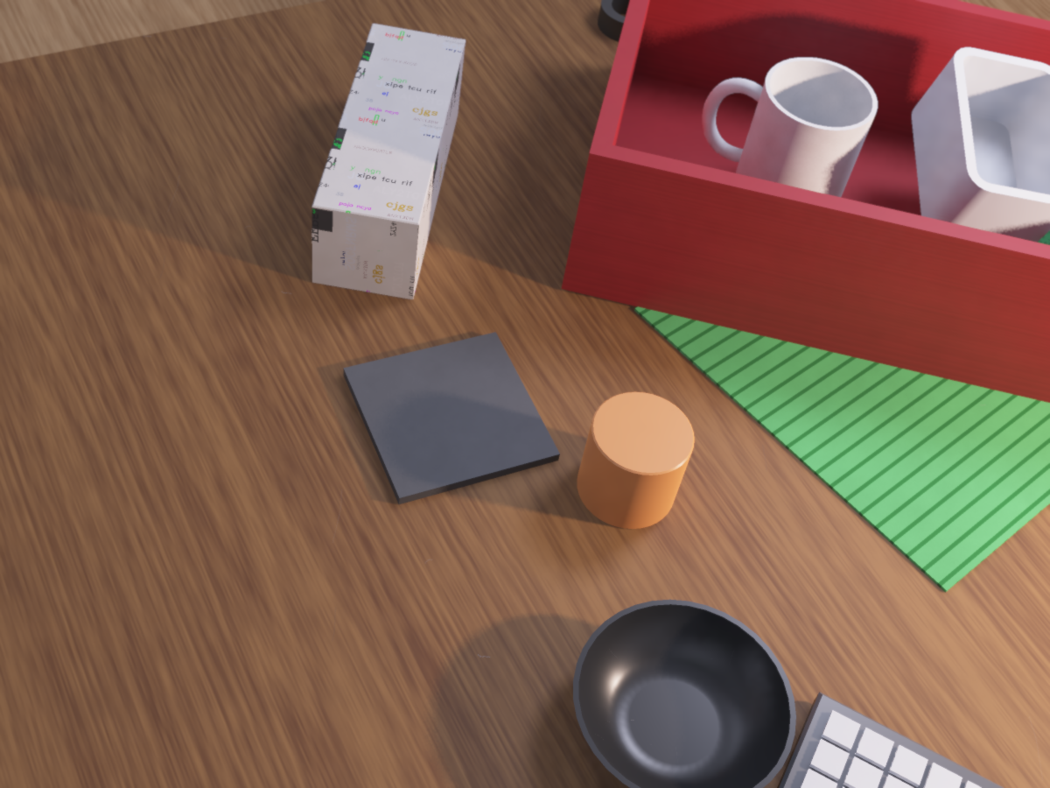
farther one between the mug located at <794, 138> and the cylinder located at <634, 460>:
The mug
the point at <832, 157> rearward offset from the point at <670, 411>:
128 mm
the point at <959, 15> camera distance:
959 mm
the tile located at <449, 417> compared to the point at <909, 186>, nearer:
The tile located at <449, 417>
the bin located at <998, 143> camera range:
954 mm
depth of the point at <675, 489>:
771 mm
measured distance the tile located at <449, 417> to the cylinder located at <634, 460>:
129 mm
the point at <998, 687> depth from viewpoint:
746 mm
